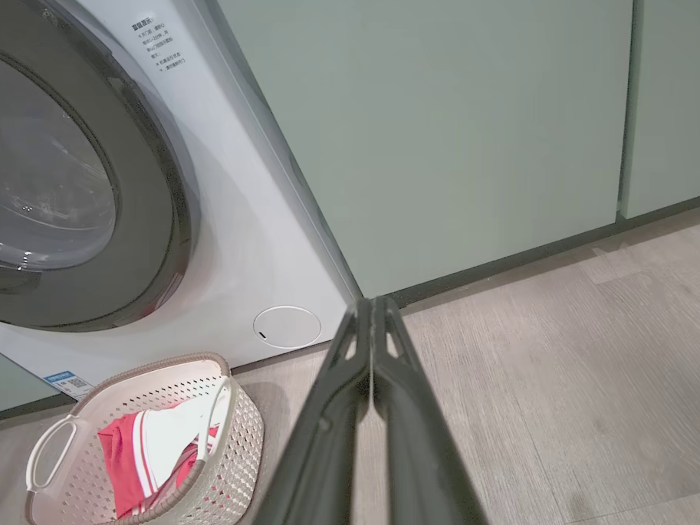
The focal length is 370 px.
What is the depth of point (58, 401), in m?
0.822
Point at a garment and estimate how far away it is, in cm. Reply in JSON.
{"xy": [149, 439], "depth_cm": 56.4}
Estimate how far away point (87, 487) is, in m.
0.569
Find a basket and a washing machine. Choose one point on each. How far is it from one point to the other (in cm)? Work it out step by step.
Basket: pixel (71, 500), depth: about 54.2 cm
Washing machine: pixel (102, 224), depth: about 52.2 cm
Gap across the image: about 41.7 cm
Depth gap = 54.2 - 52.2 = 2.0 cm
Total distance = sqrt(gap across the image^2 + depth gap^2) = sqrt(41.7^2 + 2.0^2) = 41.7 cm
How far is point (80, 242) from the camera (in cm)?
53.6
